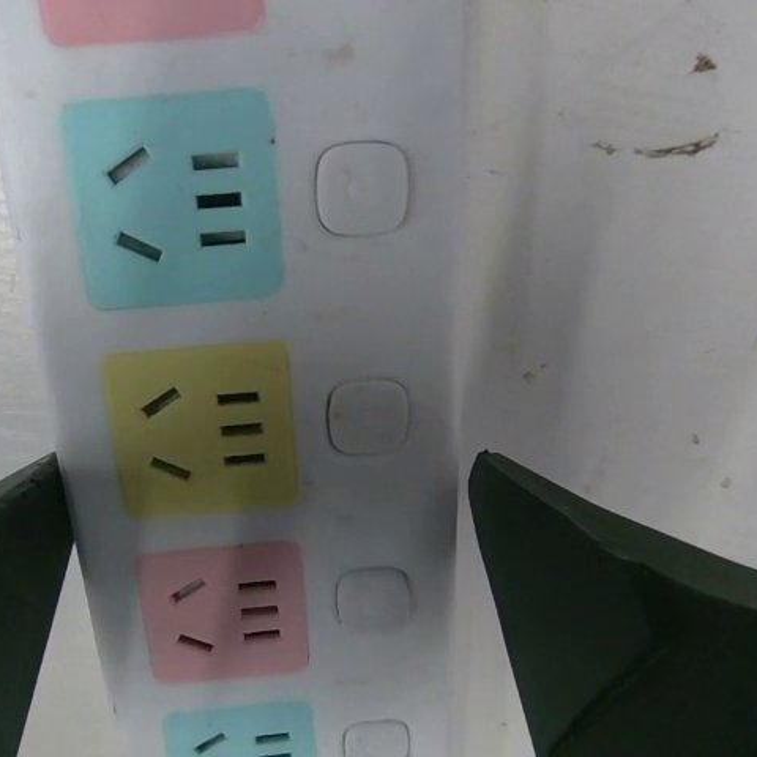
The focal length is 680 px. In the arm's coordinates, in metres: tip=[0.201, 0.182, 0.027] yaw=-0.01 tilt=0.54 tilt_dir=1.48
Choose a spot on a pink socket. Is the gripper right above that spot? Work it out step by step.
Pink socket: at (223, 592)
Spot straight below the gripper: (275, 465)
Error right in the picture ≈ -0.012 m
Error up in the picture ≈ -0.018 m
Picture right, in the arm's axes = (cos(yaw), sin(yaw)) = (cos(-0.01), sin(-0.01)) = (1.000, -0.010)
Picture up, in the arm's axes = (-sin(yaw), cos(yaw)) = (0.010, 1.000)
Move = error right * picture right + error up * picture up = -0.012 * (1.000, -0.010) + (-0.018) * (0.010, 1.000) = (-0.012, -0.018) m
Target = tip + move = (0.201, 0.182) + (-0.012, -0.018) = (0.189, 0.164) m
Length of the move = sqrt((-0.012)^2 + (-0.018)^2) = 0.022 m
Lined up (within 0.02 m)? 0.022 >= 0.02, so no
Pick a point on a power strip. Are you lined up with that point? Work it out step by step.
Power strip: at (232, 141)
Spot straight below the gripper: (275, 465)
Error right in the picture ≈ -0.008 m
Error up in the picture ≈ 0.067 m
Picture right, in the arm's axes = (cos(yaw), sin(yaw)) = (cos(-0.01), sin(-0.01)) = (1.000, -0.010)
Picture up, in the arm's axes = (-sin(yaw), cos(yaw)) = (0.010, 1.000)
Move = error right * picture right + error up * picture up = -0.008 * (1.000, -0.010) + 0.067 * (0.010, 1.000) = (-0.007, 0.067) m
Target = tip + move = (0.201, 0.182) + (-0.007, 0.067) = (0.194, 0.249) m
Length of the move = sqrt((-0.007)^2 + 0.067^2) = 0.067 m
Lined up (within 0.02 m)? 0.067 >= 0.02, so no
